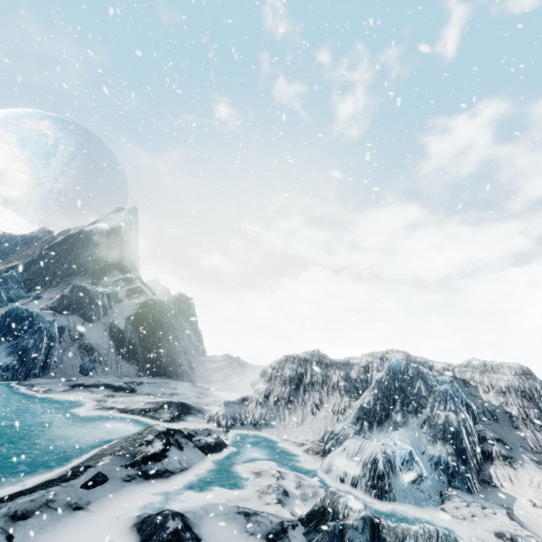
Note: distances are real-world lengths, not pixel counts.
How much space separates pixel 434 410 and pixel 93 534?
14966 mm

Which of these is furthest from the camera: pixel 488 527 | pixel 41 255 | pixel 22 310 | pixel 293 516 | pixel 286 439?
pixel 41 255

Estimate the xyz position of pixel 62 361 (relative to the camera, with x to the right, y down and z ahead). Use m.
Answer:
(-20.14, 8.70, 26.14)

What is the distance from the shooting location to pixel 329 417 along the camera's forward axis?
661 inches

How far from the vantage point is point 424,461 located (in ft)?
37.3

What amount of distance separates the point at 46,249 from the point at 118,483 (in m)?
51.9

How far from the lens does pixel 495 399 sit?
15258 millimetres

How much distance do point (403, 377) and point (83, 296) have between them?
36.1 meters

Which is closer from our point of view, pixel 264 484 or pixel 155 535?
pixel 155 535

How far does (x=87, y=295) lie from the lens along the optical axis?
34.2 meters

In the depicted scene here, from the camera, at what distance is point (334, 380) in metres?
19.1

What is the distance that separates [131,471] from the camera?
846cm

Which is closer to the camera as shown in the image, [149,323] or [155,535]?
[155,535]

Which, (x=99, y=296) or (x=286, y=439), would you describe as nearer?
(x=286, y=439)

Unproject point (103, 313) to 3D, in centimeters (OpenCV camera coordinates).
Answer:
(-2145, 548, 3475)

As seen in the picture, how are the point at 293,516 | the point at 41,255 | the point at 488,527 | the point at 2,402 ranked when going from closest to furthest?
the point at 293,516 < the point at 488,527 < the point at 2,402 < the point at 41,255

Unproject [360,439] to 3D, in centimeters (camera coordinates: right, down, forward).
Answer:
(382, 723, 1159)

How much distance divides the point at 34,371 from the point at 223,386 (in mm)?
18746

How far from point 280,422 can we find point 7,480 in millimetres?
12613

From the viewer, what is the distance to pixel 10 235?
76750 millimetres

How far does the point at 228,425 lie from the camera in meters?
15.5

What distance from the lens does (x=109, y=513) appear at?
6.71 m

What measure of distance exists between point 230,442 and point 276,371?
726 cm
